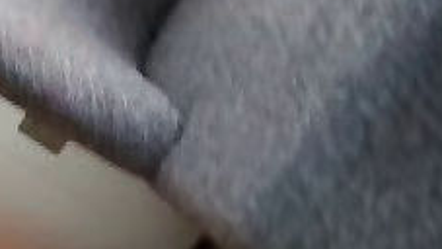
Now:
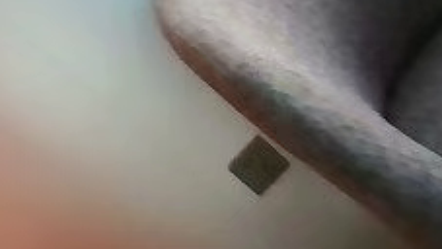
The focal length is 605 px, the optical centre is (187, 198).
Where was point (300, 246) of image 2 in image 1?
[108, 201]
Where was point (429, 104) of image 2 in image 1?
[169, 40]
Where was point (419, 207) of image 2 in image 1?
[111, 128]
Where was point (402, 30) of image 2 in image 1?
out of view
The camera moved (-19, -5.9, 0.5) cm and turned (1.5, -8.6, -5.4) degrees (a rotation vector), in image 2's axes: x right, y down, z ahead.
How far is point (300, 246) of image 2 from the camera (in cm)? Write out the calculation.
Same point in image 1: (108, 201)
Lens distortion: small
Without the rotation = (108, 201) rotated by (-1.5, 8.6, 5.4) degrees = (198, 214)
Shift in x = 198 - 300 = -102 px
Pixels from centre = 198 - 187 = 11 px
Depth = (focal length * move right - pixels from centre * move ahead) / shift = (605 * (-19) - 11 * 0.5) / (-102) = (-11495 - 5.5) / (-102) = -11500.5 / (-102) = 112.8 cm
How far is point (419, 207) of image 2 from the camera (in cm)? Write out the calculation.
Same point in image 1: (111, 128)
Lens distortion: small
Without the rotation = (111, 128) rotated by (-1.5, 8.6, 5.4) degrees = (208, 142)
Shift in x = 208 - 419 = -211 px
Pixels from centre = 208 - 187 = 21 px
Depth = (focal length * move right - pixels from centre * move ahead) / shift = (605 * (-19) - 21 * 0.5) / (-211) = (-11495 - 10.5) / (-211) = -11505.5 / (-211) = 54.5 cm
